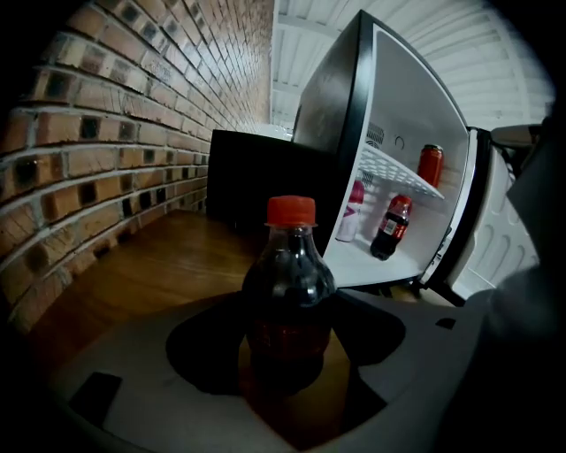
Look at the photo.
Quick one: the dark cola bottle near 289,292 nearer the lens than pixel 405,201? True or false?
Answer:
True
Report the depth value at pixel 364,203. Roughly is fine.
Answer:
39 centimetres.
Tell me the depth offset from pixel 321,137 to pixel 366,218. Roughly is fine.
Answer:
24 centimetres behind.
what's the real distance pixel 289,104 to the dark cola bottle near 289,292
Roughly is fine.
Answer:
roughly 385 centimetres
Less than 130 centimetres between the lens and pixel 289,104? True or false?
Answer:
False
